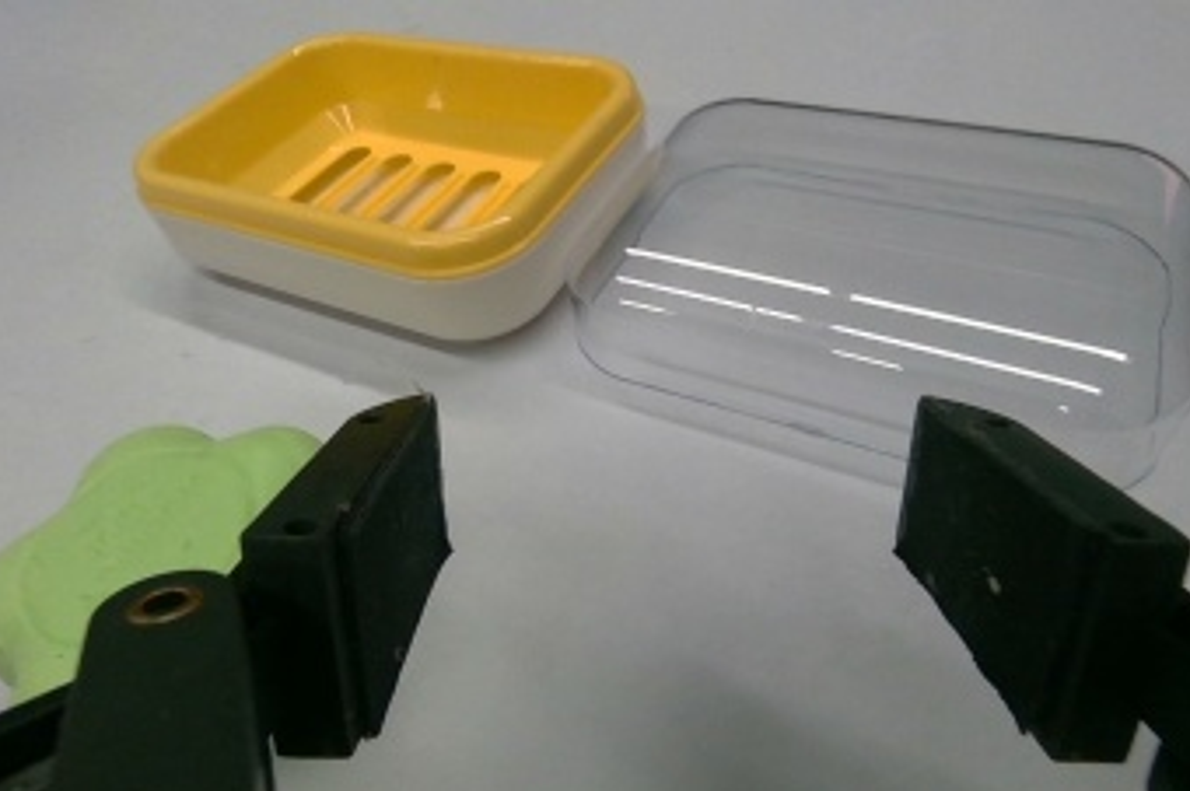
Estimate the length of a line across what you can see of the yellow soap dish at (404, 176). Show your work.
Real span ≈ 13.7 cm
Edges: (138, 158), (625, 208)
Apparent span = √((625 - 138)² + (208 - 158)²) = 490 px
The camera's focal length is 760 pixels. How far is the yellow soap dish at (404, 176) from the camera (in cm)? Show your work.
Depth = focal length × real span / apparent span = 760 × 13.7 / 490 = 21.2 cm
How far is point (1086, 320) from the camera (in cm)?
17.3
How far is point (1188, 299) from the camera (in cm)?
17.4
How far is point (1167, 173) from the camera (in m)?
0.20
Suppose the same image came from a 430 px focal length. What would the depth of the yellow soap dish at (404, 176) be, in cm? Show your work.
Depth = focal length × real span / apparent span = 430 × 13.7 / 490 = 12.0 cm
